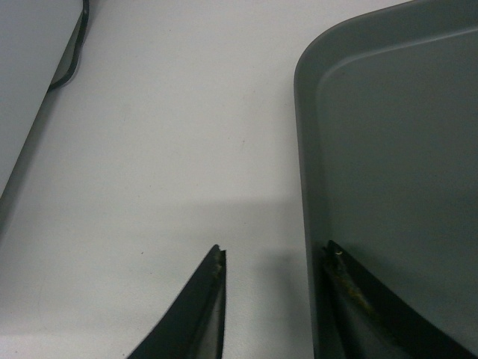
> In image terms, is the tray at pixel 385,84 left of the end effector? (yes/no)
No
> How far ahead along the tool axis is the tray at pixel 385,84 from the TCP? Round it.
6 centimeters
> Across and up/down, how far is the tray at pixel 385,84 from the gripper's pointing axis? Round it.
Right 5 centimeters; up 4 centimeters
